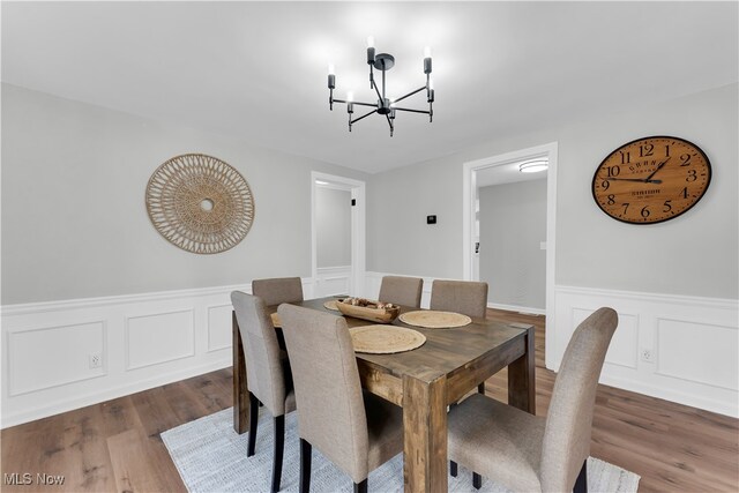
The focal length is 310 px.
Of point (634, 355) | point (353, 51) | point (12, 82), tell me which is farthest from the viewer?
point (634, 355)

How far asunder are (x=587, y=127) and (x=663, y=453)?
240cm

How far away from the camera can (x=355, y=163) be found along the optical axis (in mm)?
4059

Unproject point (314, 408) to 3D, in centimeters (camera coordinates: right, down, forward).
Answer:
(-22, 66, 128)

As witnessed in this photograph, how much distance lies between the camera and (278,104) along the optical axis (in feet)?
7.83

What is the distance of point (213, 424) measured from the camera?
211 cm

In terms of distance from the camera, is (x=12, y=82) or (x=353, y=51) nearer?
(x=353, y=51)

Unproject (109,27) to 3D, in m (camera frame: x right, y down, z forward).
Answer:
(-1.28, -1.08, 1.54)

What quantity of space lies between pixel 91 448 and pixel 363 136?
3041 millimetres

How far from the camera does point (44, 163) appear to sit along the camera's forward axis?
221 centimetres

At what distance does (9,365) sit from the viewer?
2082mm

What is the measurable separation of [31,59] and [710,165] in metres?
4.39

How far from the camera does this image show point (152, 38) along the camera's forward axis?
1.62m

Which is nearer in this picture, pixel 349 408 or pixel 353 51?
pixel 349 408

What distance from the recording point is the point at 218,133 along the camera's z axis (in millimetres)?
3012

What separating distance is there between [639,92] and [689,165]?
64 cm

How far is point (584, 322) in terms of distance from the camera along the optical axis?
1013 mm

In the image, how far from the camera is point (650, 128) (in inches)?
95.3

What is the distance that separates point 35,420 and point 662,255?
15.3ft

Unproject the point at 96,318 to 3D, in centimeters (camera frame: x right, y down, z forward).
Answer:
(-210, 55, 240)

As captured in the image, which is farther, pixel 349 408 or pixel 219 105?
pixel 219 105

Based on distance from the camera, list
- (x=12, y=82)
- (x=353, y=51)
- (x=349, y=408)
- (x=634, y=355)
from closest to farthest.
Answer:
(x=349, y=408)
(x=353, y=51)
(x=12, y=82)
(x=634, y=355)

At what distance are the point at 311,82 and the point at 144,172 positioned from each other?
1685 millimetres
